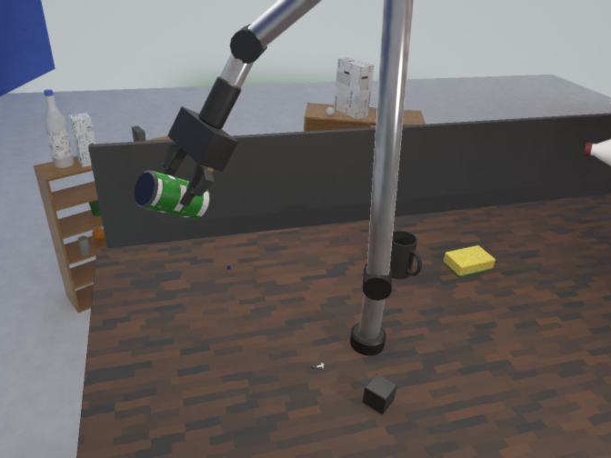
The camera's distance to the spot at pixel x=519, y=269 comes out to 1.267 m.
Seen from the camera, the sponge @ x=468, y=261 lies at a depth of 1.226 m.
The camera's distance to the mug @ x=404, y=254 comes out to 1.167 m.
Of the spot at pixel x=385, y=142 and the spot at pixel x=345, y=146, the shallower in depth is the spot at pixel x=385, y=142.
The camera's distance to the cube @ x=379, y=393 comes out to 0.858 m.
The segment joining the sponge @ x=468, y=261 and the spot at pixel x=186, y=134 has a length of 0.745 m.
